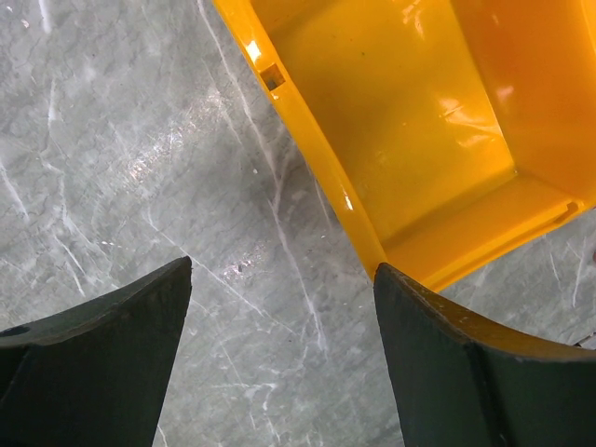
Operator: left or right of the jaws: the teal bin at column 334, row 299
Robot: I can't answer that: there isn't a teal bin in the photo.
Operator: Point to a yellow bin.
Robot: column 419, row 121
